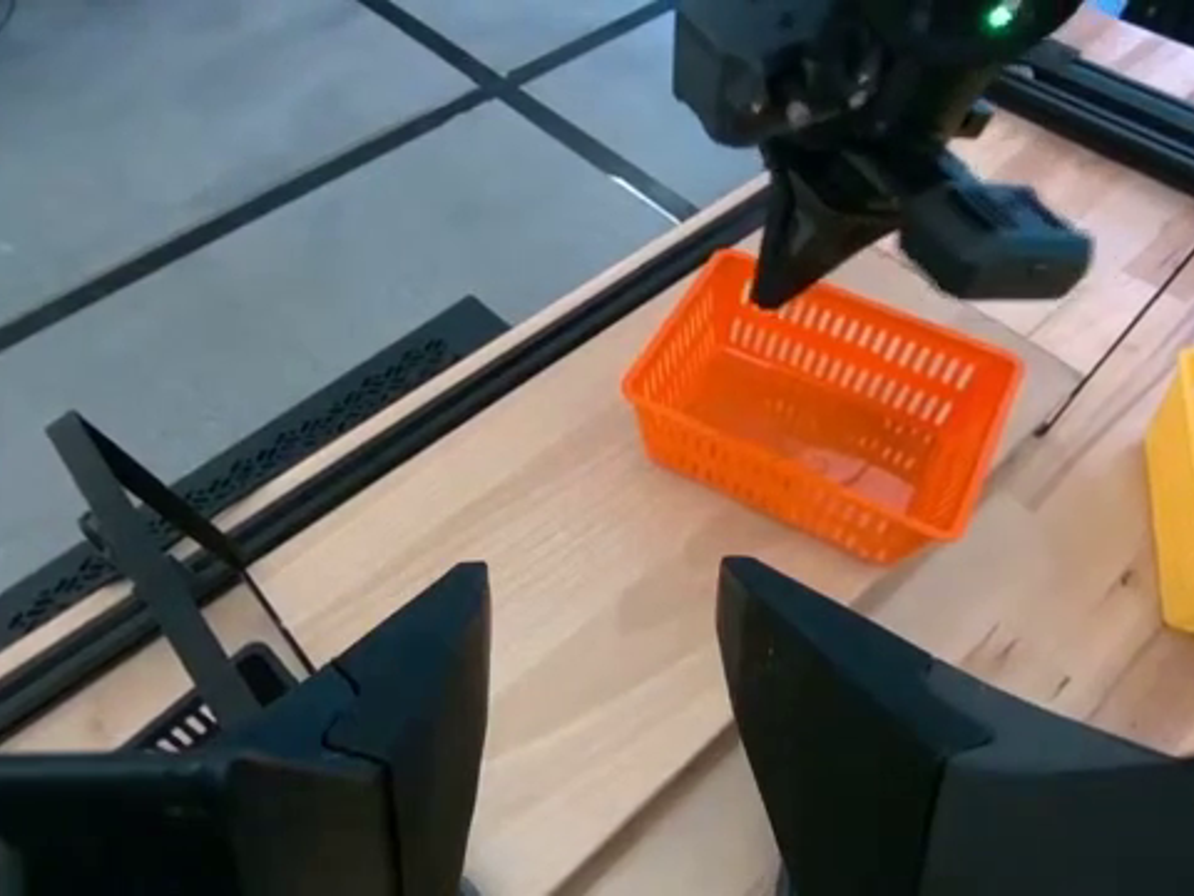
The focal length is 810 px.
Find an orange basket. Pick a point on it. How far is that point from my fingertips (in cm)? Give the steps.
Where the fingertips would meet: at (602, 596), depth ≈ 11.0 cm
Orange basket: at (822, 406), depth ≈ 42.9 cm
Ahead = object depth − fingertip depth = 42.9 − 11.0 = 31.9 cm
Right of the fingertips ≈ 14.7 cm
Down from the fingertips ≈ -4.5 cm
Total distance = √(ahead² + right² + down²) = √(31.9² + 14.7² + (-4.5)²) = 35.4 cm
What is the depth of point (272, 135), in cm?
211.6
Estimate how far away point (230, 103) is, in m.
2.205
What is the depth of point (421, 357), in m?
0.881
